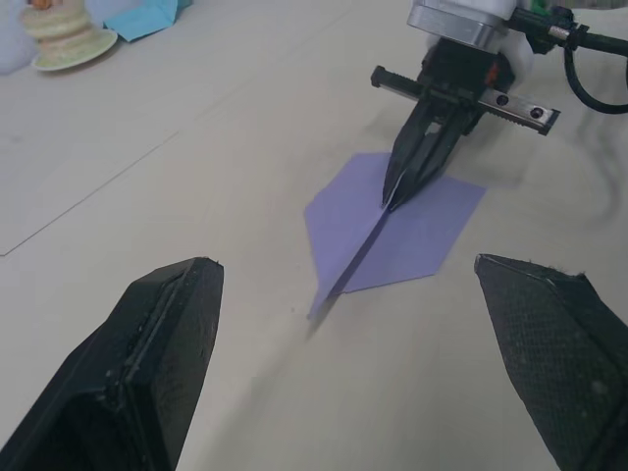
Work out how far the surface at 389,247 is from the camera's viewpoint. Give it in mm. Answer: Approximately 233 mm
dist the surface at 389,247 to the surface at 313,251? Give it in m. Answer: Approximately 0.047 m
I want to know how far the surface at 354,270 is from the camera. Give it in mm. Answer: Approximately 227 mm
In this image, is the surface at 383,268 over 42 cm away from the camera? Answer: No
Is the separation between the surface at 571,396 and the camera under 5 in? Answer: Yes
